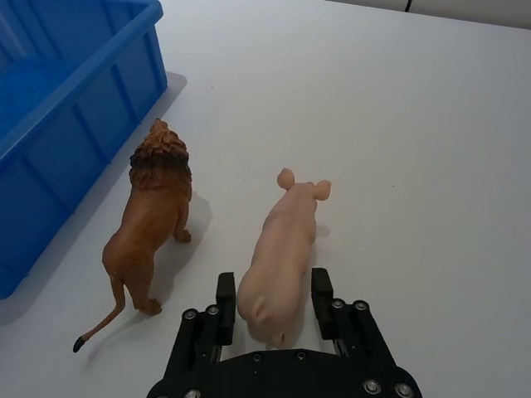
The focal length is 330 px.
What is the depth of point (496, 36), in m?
0.37
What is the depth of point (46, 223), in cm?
20.1
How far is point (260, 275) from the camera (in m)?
0.15
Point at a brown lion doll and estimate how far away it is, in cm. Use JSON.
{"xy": [155, 213], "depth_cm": 16.6}
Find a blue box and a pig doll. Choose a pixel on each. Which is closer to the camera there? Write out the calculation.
Blue box: pixel (84, 76), depth: about 19.7 cm
Pig doll: pixel (270, 290), depth: about 15.1 cm
Compare the depths: 15.1 < 19.7
Closer to the camera: pig doll
